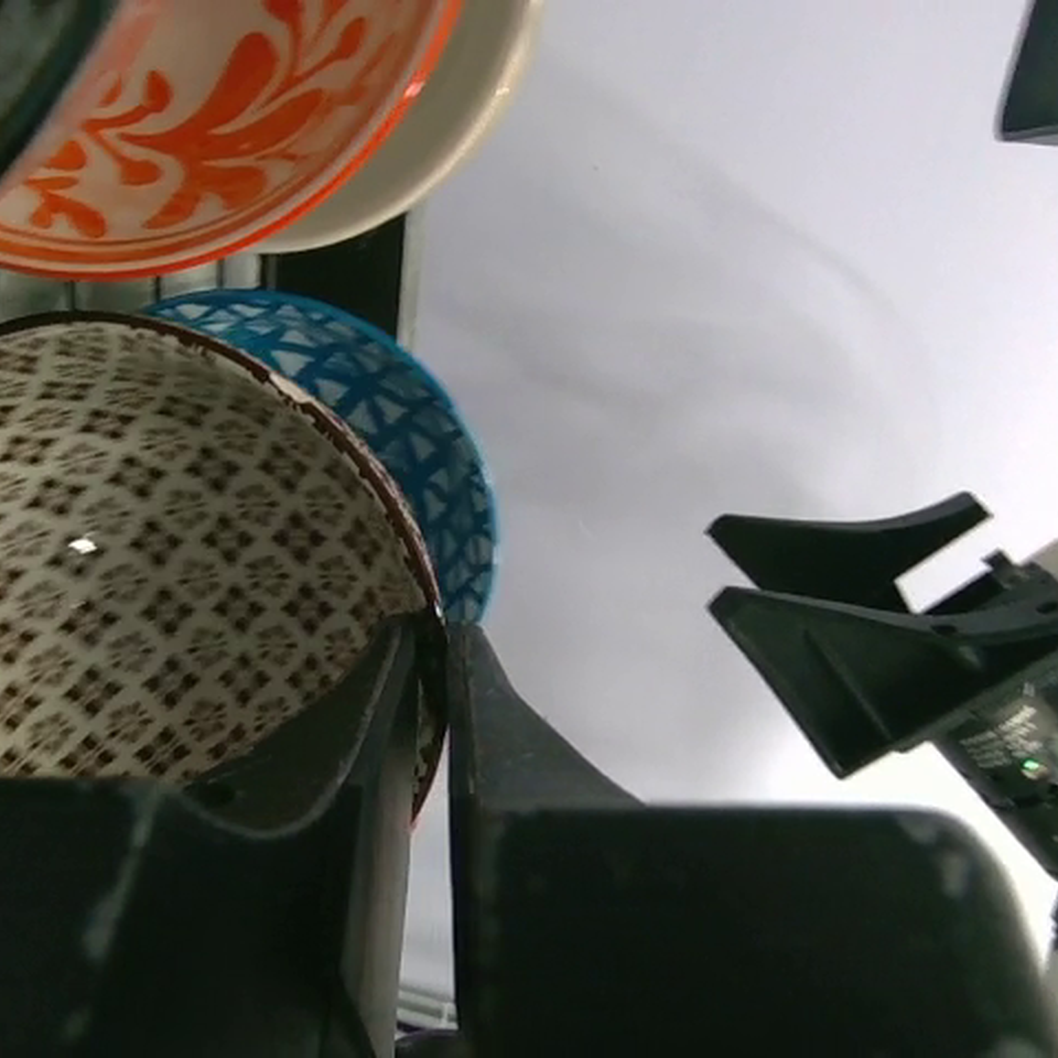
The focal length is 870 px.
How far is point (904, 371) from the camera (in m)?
0.562
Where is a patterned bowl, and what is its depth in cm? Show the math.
Location: (320, 347)
Edges: (236, 291), (494, 551)
Apparent span = √((494 − 236)² + (551 − 291)²) = 366 px
Actual span ≈ 8.4 cm
Distance from the camera = focal length × actual span ÷ apparent span = 870 × 8.4 ÷ 366 = 20.0 cm
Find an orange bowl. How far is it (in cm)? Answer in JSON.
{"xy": [250, 104], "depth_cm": 14.2}
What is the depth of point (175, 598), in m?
0.173
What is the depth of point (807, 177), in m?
0.530
